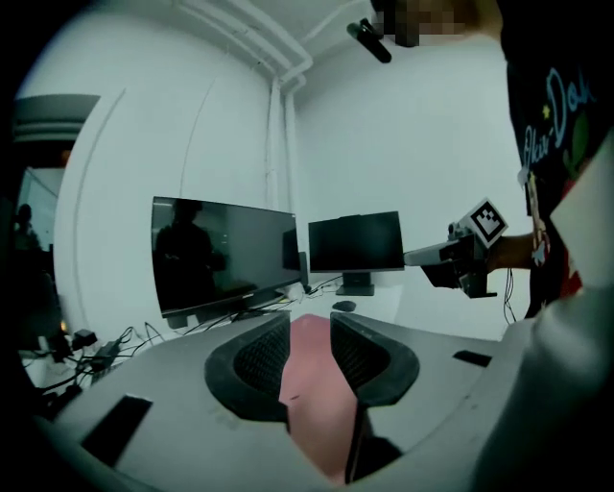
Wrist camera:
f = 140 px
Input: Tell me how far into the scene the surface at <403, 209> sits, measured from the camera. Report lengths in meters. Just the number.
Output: 0.854
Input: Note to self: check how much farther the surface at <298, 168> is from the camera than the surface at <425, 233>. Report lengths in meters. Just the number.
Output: 0.512
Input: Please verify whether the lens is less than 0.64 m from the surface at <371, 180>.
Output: nope
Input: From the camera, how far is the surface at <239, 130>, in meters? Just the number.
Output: 0.768
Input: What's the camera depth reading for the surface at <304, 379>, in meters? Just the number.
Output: 0.246
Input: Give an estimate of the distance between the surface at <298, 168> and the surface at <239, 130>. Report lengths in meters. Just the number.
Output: 0.642
